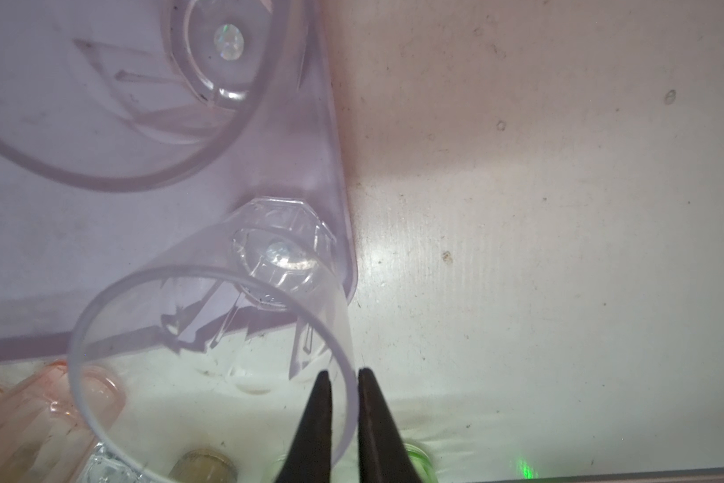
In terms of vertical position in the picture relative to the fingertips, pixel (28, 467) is further down.
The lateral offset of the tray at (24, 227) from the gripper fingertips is 17.9 cm to the left.
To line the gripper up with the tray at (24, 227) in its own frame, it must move 0.5 cm up.
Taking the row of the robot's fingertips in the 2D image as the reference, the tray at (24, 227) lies above it.
